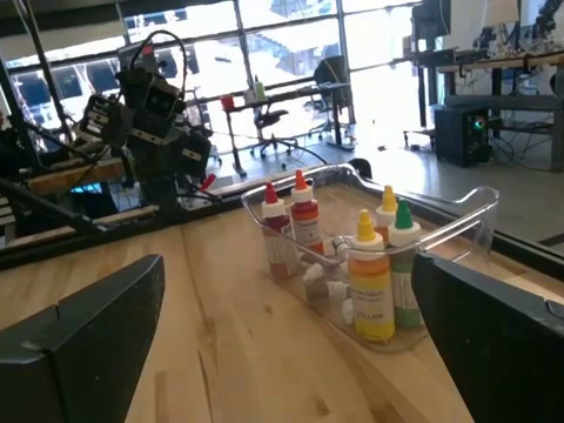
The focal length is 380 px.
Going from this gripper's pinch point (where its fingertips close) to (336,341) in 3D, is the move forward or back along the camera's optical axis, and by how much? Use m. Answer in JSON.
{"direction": "forward", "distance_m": 0.252}

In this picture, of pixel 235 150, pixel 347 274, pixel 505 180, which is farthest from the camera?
pixel 235 150

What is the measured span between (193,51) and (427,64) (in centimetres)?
261.1

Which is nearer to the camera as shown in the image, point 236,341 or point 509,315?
point 509,315

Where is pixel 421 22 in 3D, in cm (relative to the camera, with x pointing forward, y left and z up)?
(408.9, -145.9, 198.5)

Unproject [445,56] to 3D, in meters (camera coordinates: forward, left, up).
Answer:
(3.835, -1.605, 1.519)

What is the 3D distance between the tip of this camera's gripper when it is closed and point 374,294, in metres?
0.23

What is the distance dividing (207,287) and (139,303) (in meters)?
0.42

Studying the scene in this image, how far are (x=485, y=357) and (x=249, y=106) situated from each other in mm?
4717

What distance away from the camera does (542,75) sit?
332.9 cm

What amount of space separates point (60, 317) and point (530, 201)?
3.07m

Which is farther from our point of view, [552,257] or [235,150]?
[235,150]

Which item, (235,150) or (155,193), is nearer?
(155,193)

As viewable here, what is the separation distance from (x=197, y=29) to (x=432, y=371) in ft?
15.68

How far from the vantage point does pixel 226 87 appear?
15.139 feet

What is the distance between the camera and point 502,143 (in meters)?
3.56

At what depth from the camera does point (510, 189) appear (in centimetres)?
285.5

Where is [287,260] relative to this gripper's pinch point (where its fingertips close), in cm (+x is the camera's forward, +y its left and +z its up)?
(37.1, -0.1, -4.2)

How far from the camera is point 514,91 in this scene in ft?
11.26

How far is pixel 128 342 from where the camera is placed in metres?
0.08

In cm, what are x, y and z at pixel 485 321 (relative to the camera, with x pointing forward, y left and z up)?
(8.2, -4.2, -2.3)

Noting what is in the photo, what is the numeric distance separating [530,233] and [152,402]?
95.68 inches

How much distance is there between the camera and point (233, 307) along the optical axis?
1.447 feet

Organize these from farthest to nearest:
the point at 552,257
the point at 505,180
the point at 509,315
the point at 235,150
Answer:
the point at 235,150, the point at 505,180, the point at 552,257, the point at 509,315

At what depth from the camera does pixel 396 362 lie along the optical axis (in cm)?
32.7

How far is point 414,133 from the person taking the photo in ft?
14.23

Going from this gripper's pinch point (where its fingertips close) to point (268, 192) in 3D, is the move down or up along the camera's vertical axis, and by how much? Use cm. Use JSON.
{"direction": "up", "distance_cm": 4.2}
